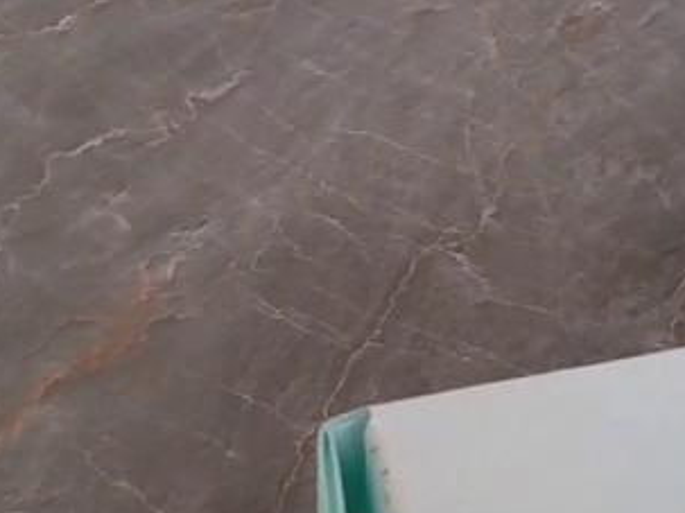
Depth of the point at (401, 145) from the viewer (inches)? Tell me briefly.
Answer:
In this image, the depth of the point at (401, 145) is roughly 8.0 in.
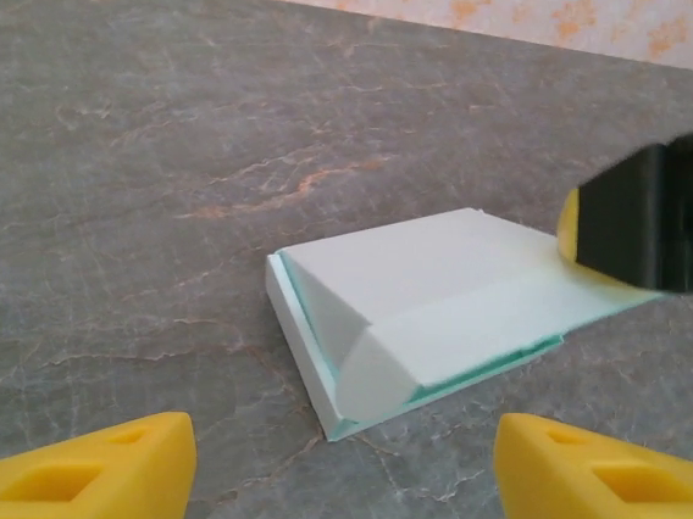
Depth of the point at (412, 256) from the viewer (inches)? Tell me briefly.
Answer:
In this image, the depth of the point at (412, 256) is roughly 9.9 in.
